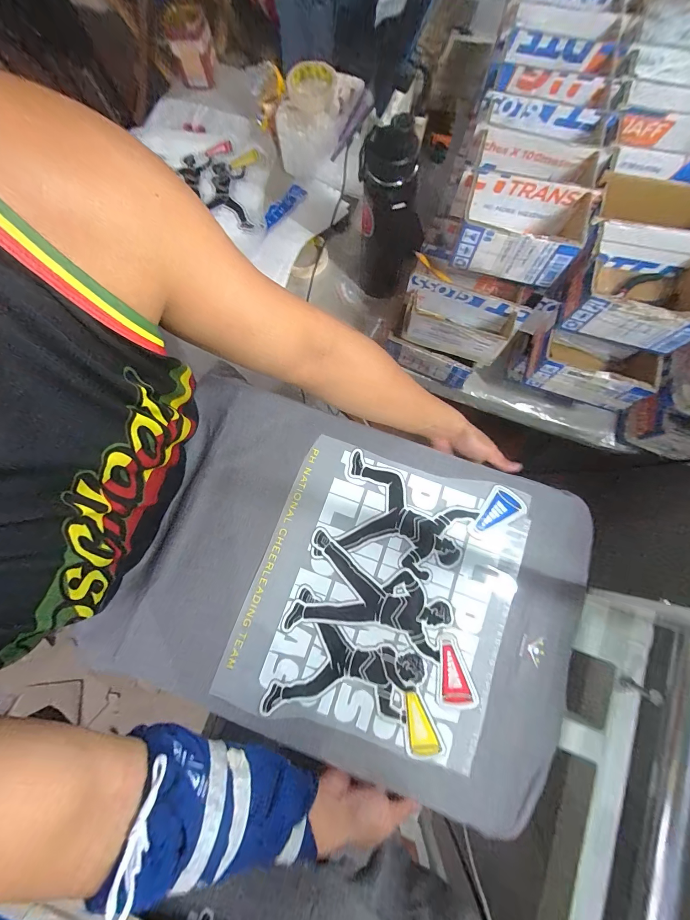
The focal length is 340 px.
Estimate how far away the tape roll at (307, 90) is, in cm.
64.8
